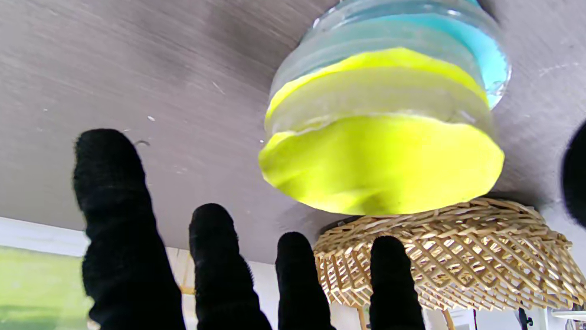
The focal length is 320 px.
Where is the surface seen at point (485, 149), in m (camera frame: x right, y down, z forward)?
(0.060, -0.005, 0.100)

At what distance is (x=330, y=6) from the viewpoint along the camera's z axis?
12.0cm

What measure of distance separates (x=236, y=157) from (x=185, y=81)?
0.08 metres

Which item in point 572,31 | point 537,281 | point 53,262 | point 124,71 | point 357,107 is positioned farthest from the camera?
point 53,262

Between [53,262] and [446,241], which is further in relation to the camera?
[53,262]

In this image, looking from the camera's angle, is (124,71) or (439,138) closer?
(439,138)

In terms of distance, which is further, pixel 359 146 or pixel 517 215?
pixel 517 215

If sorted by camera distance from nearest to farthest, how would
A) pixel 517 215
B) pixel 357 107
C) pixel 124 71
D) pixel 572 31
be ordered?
pixel 357 107 < pixel 572 31 < pixel 124 71 < pixel 517 215

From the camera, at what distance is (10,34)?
14.3 centimetres

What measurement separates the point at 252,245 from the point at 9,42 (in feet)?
1.27

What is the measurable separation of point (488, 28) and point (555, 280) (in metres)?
0.20

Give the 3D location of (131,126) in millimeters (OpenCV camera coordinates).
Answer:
(-102, -24, 204)

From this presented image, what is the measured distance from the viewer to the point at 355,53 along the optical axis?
0.10 meters

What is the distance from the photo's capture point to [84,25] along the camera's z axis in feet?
0.45

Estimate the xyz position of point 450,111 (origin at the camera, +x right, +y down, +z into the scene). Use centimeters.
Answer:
(4.4, -1.5, 9.0)

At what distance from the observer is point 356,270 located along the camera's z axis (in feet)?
0.91

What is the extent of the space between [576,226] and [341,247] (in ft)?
0.77

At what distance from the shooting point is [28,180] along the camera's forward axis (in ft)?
1.01

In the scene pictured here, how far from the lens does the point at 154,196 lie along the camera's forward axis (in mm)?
319

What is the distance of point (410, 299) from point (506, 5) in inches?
4.71

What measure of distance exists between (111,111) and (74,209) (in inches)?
10.53

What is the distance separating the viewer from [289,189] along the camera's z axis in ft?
0.47

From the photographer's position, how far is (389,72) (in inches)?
3.77
